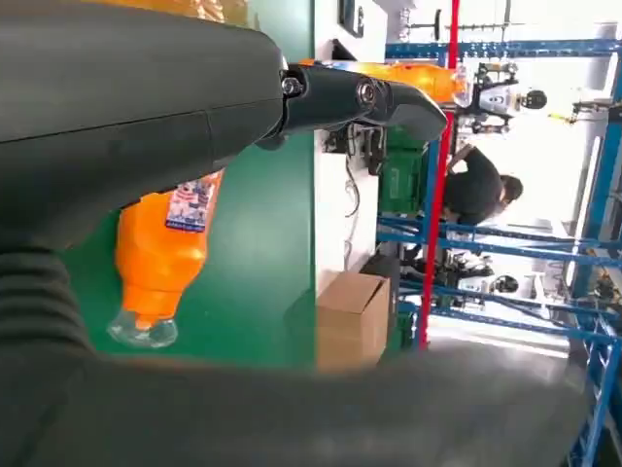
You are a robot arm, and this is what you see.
How far away does point column 155, row 233 sit from the point where this was shot? I need it in centimetres. Answer in a sentence.
=> It's roughly 38.7 cm from the lens.
Could you estimate how far point column 263, row 356 is from the camera? I need it in centimetres. Tell me briefly.
=> Looks like 70.6 cm.
distance from camera to point column 127, row 270? I need it in centimetres. Tell me briefly.
=> Depth: 39.4 cm.
Which one's nearer, point column 595, row 421 or point column 136, row 326? Answer in a sentence.
=> Point column 136, row 326 sits closer.
What's the distance between point column 138, row 214 and point column 132, row 269? I need it in centimetres. Tell me briefly.
=> Straight line: 5.1 cm.
